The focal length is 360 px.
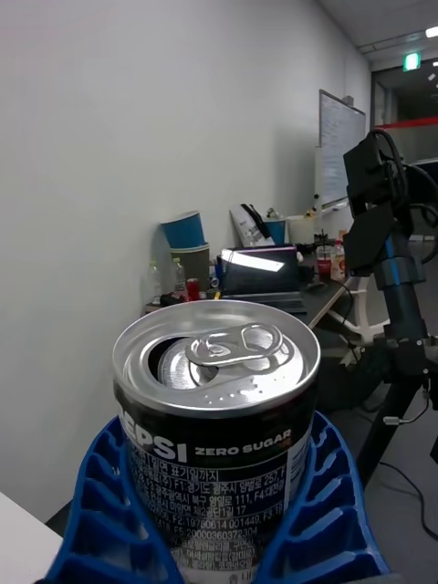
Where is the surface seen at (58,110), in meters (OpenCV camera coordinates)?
(-0.542, -0.637, 1.225)

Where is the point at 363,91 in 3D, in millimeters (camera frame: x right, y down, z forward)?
(2126, -2920, 5083)

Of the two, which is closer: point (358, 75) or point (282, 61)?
point (282, 61)

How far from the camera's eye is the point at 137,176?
1569mm

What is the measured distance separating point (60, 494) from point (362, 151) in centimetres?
156.5

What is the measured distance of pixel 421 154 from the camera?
17.483 ft

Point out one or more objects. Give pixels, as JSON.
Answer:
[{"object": "can", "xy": [217, 429]}]

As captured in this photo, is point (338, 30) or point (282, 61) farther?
point (338, 30)

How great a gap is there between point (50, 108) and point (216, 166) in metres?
1.061

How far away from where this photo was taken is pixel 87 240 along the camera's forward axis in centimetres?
138.0

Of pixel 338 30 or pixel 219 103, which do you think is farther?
pixel 338 30

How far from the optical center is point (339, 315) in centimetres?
198.0

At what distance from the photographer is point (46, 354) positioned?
1.272m

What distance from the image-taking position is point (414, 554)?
1145 millimetres

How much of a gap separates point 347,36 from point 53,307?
4.735 m

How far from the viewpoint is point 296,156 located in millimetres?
3109

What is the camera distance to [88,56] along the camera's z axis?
1.302 meters

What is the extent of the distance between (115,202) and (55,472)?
42.76 inches
